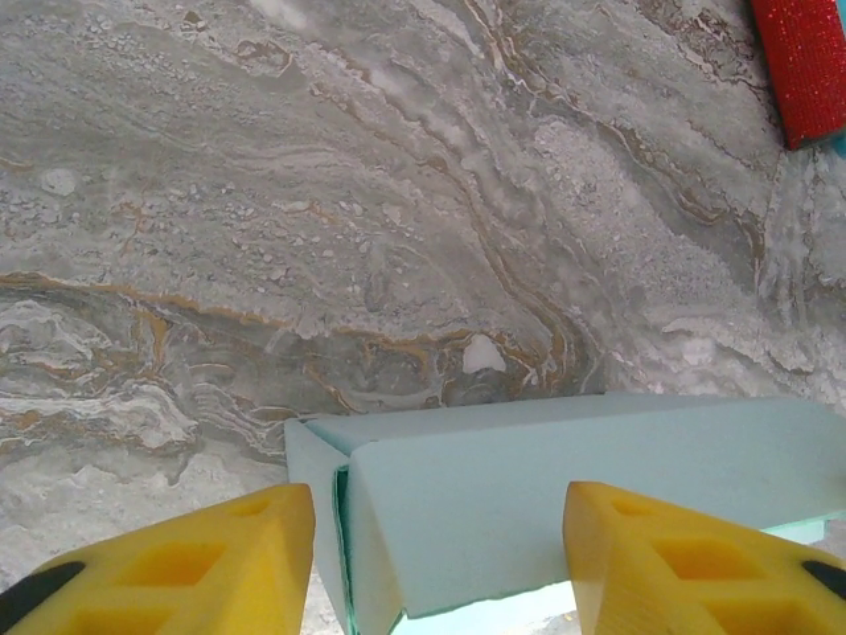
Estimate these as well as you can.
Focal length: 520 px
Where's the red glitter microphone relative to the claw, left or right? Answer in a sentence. With respect to the fingers, the red glitter microphone is located on the right.
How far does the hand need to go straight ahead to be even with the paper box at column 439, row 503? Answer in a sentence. Along the gripper's pointing direction, the paper box lies ahead of the fingertips by 12 mm.
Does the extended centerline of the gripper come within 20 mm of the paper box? yes
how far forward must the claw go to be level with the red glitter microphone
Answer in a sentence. Along the tool axis, the red glitter microphone sits beyond the tool tip by 286 mm.
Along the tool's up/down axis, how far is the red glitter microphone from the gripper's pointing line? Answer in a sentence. In the wrist camera image, the vertical offset of the red glitter microphone from the gripper's pointing line is 94 mm up.
